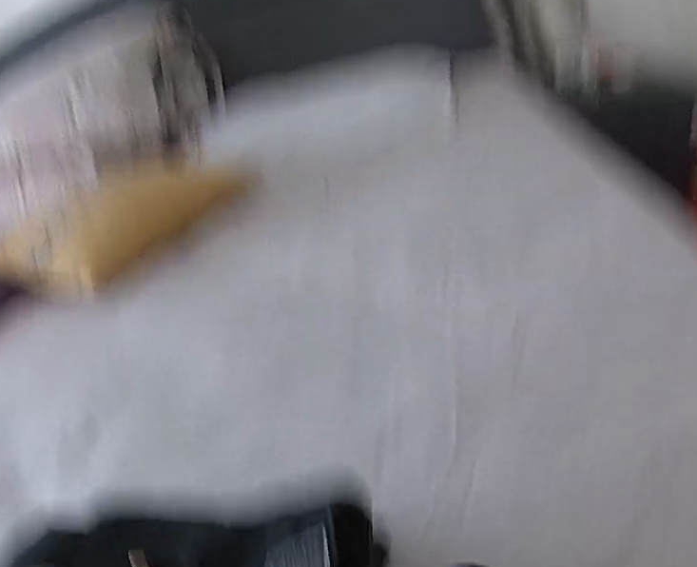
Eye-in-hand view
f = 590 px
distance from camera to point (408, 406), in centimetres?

In camera coordinates, point (408, 406) has a depth of 42.3 centimetres.

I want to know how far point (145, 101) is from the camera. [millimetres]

The camera is separated from point (145, 101) by 1365 millimetres.

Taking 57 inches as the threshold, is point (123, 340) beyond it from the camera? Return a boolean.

False

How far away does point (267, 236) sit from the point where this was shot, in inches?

Point (267, 236) appears at a camera distance of 33.3 inches.

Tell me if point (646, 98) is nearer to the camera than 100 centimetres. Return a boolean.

False

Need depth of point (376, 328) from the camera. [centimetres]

The camera is separated from point (376, 328) by 53.6 centimetres.

